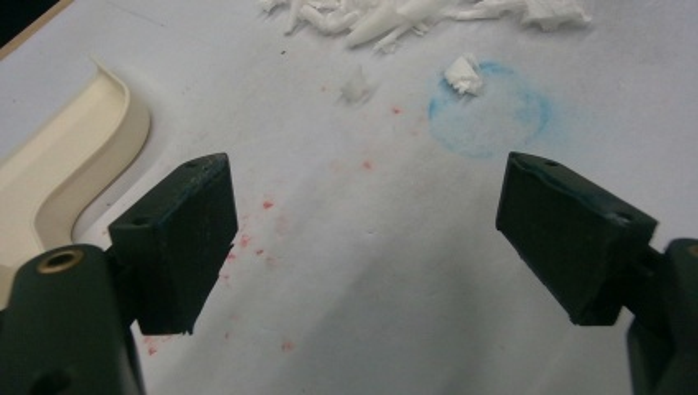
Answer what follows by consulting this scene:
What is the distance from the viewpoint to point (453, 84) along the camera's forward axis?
0.152 meters

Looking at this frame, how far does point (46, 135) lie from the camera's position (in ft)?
0.738

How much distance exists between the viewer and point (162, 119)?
7.98 inches

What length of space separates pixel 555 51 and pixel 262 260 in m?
0.148

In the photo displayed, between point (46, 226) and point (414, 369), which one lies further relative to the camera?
point (46, 226)

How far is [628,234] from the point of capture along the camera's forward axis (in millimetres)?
66

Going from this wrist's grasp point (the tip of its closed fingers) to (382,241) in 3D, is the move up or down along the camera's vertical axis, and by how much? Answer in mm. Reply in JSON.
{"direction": "down", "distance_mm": 20}

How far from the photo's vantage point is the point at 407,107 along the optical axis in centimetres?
15.6

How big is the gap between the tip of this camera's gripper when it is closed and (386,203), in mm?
32

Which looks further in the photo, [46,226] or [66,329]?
[46,226]

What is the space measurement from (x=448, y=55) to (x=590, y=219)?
0.116m

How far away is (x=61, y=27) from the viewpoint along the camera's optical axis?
307 millimetres

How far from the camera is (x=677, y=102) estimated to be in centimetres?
12.4

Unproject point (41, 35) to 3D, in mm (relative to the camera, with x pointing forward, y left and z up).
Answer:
(309, 268, 142)

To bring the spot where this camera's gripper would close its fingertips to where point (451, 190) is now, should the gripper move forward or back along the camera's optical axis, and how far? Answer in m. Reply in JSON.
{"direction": "forward", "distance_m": 0.024}

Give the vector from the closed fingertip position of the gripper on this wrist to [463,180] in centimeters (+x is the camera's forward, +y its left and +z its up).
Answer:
(2.5, -3.8, 0.2)

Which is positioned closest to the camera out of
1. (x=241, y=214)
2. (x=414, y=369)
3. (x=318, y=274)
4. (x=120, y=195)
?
(x=414, y=369)

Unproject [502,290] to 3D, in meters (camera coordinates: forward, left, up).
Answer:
(0.111, -0.048, -0.029)

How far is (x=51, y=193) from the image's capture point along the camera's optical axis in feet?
0.544

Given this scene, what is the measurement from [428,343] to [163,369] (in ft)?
0.316

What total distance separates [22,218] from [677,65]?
0.311 m

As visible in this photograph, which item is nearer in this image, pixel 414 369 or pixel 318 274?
pixel 414 369

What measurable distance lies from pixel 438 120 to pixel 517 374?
95 mm

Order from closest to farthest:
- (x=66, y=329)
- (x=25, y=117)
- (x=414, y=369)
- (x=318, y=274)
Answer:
(x=66, y=329) < (x=414, y=369) < (x=318, y=274) < (x=25, y=117)

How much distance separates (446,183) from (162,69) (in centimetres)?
19.8

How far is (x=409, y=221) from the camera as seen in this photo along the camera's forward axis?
0.131m

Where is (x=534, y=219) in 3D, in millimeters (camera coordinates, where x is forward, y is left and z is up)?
(88, -46, -5)
